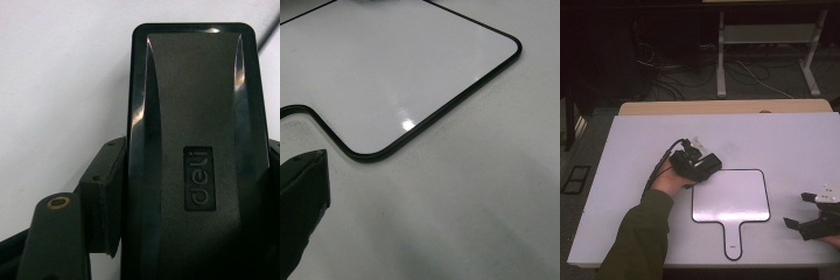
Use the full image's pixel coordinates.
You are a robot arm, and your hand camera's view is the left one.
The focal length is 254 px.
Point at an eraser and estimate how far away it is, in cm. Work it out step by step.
Position in the image: (195, 152)
Opposite edges: (127, 151), (267, 151)
Apparent size = 267 - 127 = 140 px
Physical size: about 4.3 cm
Depth = focal length * physical size / apparent size = 254 * 4.3 / 140 = 7.8 cm
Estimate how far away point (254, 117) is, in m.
0.082
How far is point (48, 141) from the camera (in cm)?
12.4
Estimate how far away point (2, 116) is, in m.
0.128
